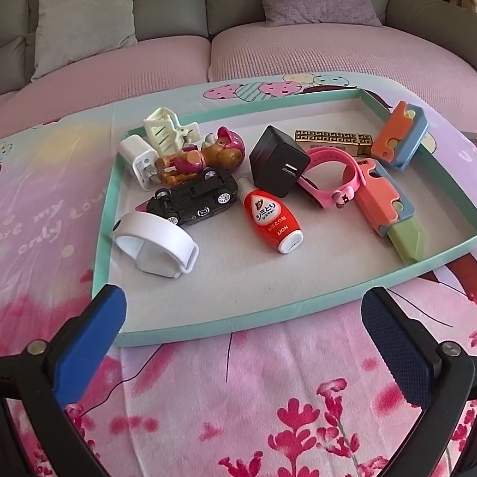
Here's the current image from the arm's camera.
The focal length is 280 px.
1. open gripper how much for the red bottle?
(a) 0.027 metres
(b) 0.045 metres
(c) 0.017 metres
a
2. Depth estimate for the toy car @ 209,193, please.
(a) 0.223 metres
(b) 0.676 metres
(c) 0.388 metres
a
